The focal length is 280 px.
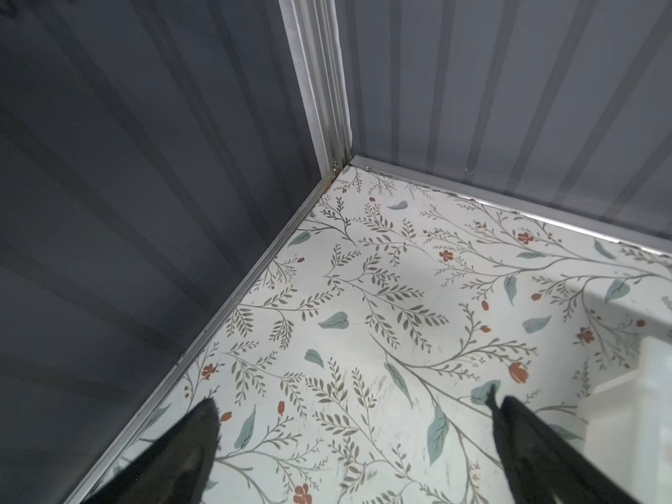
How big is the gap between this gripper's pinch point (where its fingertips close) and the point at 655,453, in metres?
0.178

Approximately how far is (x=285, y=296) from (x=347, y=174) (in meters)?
0.196

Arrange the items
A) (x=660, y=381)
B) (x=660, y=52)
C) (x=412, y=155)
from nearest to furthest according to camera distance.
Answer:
(x=660, y=381), (x=660, y=52), (x=412, y=155)

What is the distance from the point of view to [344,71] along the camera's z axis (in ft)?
1.251

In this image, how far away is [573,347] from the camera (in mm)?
237

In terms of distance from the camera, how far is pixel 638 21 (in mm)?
206

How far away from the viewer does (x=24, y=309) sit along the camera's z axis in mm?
218

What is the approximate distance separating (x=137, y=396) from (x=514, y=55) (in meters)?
0.506

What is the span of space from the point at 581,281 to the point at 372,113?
1.050 feet

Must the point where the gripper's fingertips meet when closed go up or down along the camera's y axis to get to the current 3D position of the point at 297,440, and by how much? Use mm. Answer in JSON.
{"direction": "down", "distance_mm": 98}

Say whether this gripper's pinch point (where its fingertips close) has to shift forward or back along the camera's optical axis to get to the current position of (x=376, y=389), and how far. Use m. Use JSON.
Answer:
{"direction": "forward", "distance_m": 0.158}

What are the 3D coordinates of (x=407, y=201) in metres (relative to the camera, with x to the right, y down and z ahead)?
(0.097, -0.063, 0.370)

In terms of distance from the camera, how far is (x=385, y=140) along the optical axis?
1.386ft

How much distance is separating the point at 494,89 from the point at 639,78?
0.118 meters

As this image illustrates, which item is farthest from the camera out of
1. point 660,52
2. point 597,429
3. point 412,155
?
point 412,155

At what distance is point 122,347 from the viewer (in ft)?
0.942

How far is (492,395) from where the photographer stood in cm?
23.1

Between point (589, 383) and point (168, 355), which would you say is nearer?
point (589, 383)

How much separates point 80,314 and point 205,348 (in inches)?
4.09

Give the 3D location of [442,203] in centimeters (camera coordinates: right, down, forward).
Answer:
(14.0, -5.8, 35.8)

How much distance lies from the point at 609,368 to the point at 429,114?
0.312 meters

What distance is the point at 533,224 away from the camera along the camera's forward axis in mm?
317

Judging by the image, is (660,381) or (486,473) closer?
(660,381)

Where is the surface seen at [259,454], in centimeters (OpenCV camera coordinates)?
(-6.2, 15.9, 24.2)

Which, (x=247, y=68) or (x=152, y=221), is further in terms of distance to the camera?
(x=247, y=68)

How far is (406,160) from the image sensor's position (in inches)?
16.86

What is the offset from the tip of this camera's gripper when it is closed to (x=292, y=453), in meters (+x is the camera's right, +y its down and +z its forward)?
(-0.041, 0.105, 0.144)
